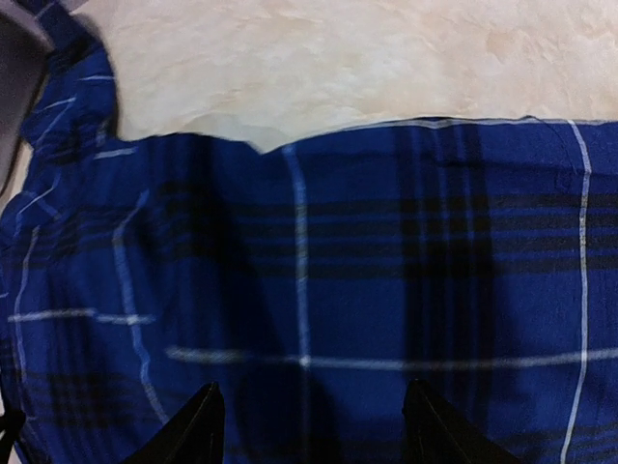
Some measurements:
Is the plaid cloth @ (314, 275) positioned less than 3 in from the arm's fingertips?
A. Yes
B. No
A
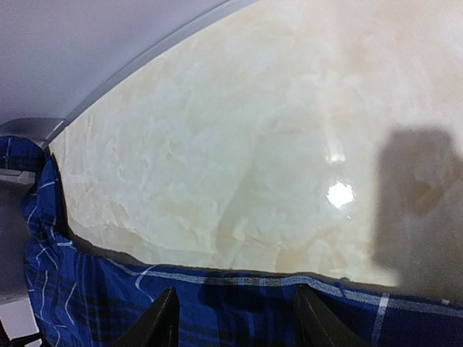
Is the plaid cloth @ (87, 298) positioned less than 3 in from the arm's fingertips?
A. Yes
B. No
B
